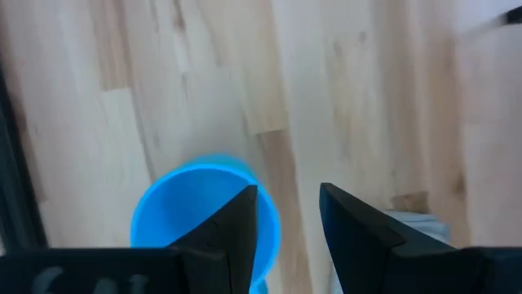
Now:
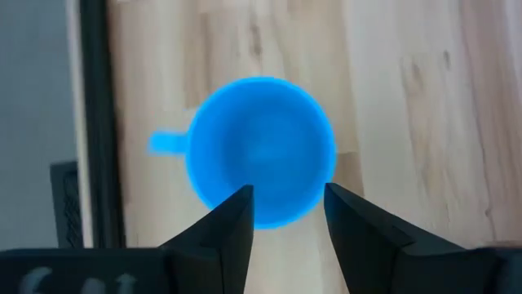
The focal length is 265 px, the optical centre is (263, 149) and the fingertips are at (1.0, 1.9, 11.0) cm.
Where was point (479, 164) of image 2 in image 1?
[387, 133]
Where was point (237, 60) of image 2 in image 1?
[158, 33]
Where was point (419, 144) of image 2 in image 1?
[341, 117]
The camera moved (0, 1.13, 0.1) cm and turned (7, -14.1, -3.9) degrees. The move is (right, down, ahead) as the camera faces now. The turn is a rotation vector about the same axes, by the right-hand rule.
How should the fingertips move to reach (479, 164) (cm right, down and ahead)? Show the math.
In image 1: (387, 133)
Lens distortion: small
Without the rotation = (387, 133) rotated by (-7, 14.1, 3.9) degrees = (479, 178)
Parallax in y = 178 - 164 = 14 px
Pixels from centre = 178 - 149 = 29 px
Depth = (focal length * move down - pixels from centre * move ahead) / parallax = (265 * 1.13 - 29 * 0.1) / 14 = (299.45 - 2.9) / 14 = 296.55 / 14 = 21.2 cm
Right of the camera ≈ 17.5 cm
Down from the camera ≈ 1.2 cm
Offset = (right, down, depth) - fingertips = (17.5, 1.2, 21.2) - (1.0, 1.9, 11.0) = (16.5, -0.7, 10.2) cm
Is that point where the fingertips would close? no
